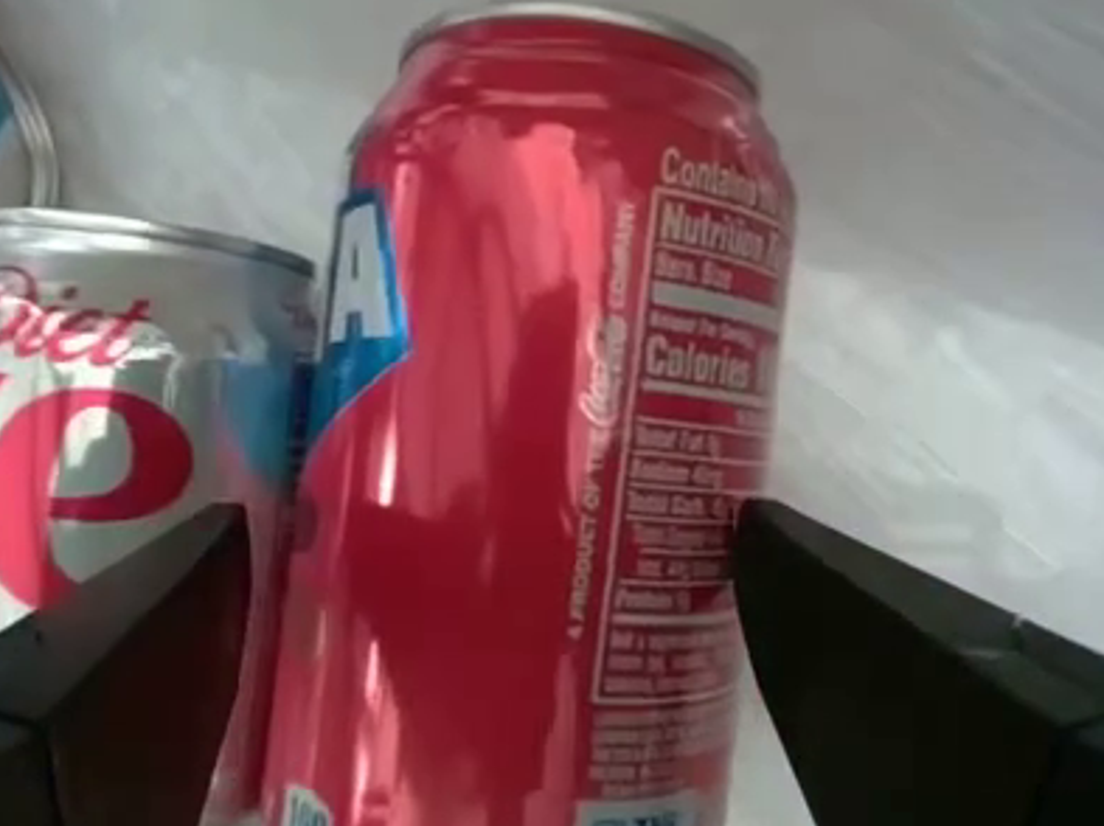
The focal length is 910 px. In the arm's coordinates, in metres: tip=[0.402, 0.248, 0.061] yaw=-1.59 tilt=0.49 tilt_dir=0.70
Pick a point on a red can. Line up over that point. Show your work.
Red can: at (546, 453)
Going straight down, the gripper lands at: (506, 549)
Offset right in the picture ≈ 0.007 m
Offset up in the picture ≈ 0.013 m
Picture right, in the arm's axes = (cos(yaw), sin(yaw)) = (cos(-1.59), sin(-1.59)) = (-0.019, -1.000)
Picture up, in the arm's axes = (-sin(yaw), cos(yaw)) = (1.000, -0.019)
Move = offset right × picture right + offset up × picture up = 0.007 × (-0.019, -1.000) + 0.013 × (1.000, -0.019) = (0.013, -0.007) m
Target = tip + move = (0.402, 0.248) + (0.013, -0.007) = (0.415, 0.241) m
Distance to move = √(0.013² + (-0.007)²) = 0.015 m
Lined up to begin with (within 0.02 m)? 0.015 < 0.02, so yes
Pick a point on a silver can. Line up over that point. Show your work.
Silver can: at (94, 453)
Going straight down, the gripper lands at: (506, 549)
Offset right in the picture ≈ -0.054 m
Offset up in the picture ≈ 0.011 m
Picture right, in the arm's axes = (cos(yaw), sin(yaw)) = (cos(-1.59), sin(-1.59)) = (-0.019, -1.000)
Picture up, in the arm's axes = (-sin(yaw), cos(yaw)) = (1.000, -0.019)
Move = offset right × picture right + offset up × picture up = -0.054 × (-0.019, -1.000) + 0.011 × (1.000, -0.019) = (0.012, 0.054) m
Target = tip + move = (0.402, 0.248) + (0.012, 0.054) = (0.414, 0.302) m
Distance to move = √(0.012² + 0.054²) = 0.055 m
Lined up to begin with (within 0.02 m)? 0.055 ≥ 0.02, so no
